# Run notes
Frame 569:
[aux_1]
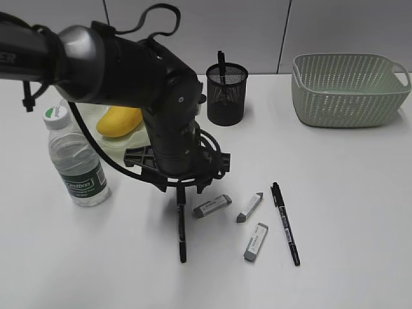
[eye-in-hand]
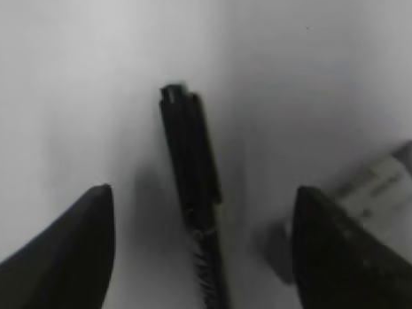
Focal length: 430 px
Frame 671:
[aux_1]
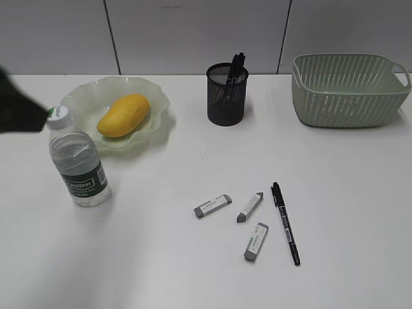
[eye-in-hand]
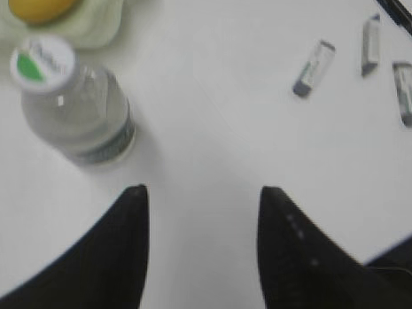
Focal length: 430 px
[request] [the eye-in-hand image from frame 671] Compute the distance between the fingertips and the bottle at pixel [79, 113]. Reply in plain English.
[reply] Around 5.7 inches to the bottle at pixel [79, 113].
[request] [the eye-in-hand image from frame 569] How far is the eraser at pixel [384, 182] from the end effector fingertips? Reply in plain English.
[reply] roughly 2.8 inches
